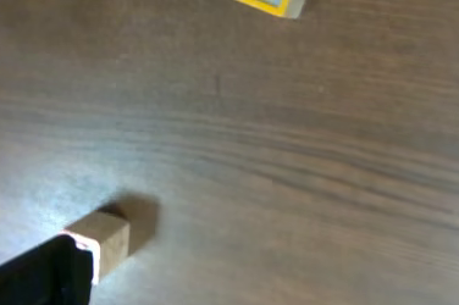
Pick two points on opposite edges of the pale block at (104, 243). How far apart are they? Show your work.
Actual size ≈ 3.9 cm
Endpoints: (88, 215), (118, 265)
Size in the image = √((118 − 88)² + (265 − 215)²) = 58 px
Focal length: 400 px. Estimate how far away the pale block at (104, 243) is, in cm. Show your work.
Depth = focal length × actual size ÷ size in the image = 400 × 3.9 ÷ 58 = 26.9 cm
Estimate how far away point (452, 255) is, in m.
0.21
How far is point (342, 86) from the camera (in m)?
0.20
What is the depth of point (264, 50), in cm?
21.4
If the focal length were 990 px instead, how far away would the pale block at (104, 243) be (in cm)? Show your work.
Depth = focal length × actual size ÷ size in the image = 990 × 3.9 ÷ 58 = 66.6 cm
